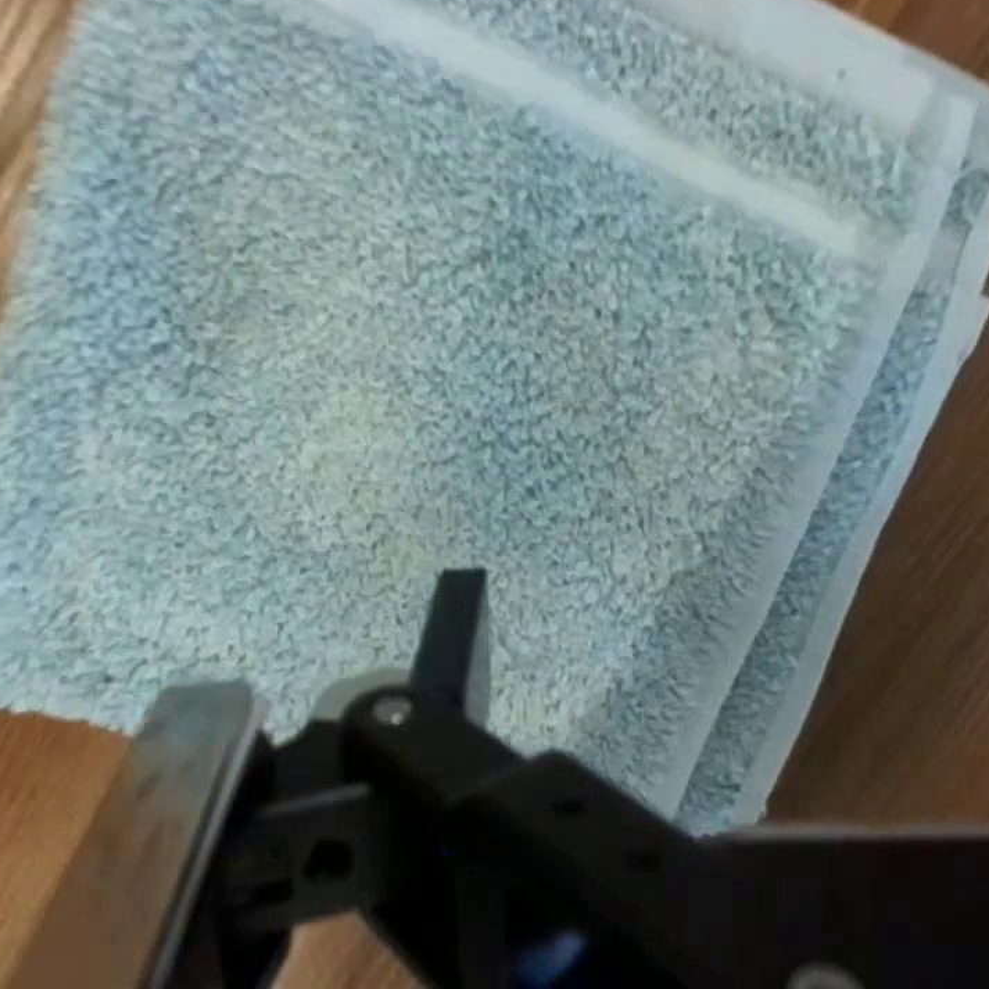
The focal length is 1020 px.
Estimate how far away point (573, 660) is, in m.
0.228
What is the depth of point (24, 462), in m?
0.187
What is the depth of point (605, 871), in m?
0.081
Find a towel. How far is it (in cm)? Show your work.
Pixel: (490, 350)
Opposite edges: (11, 283), (922, 440)
Apparent size = sqrt((922 - 11)^2 + (440 - 283)^2) = 924 px
Real size: about 18.3 cm
Depth = focal length * real size / apparent size = 1020 * 18.3 / 924 = 20.2 cm
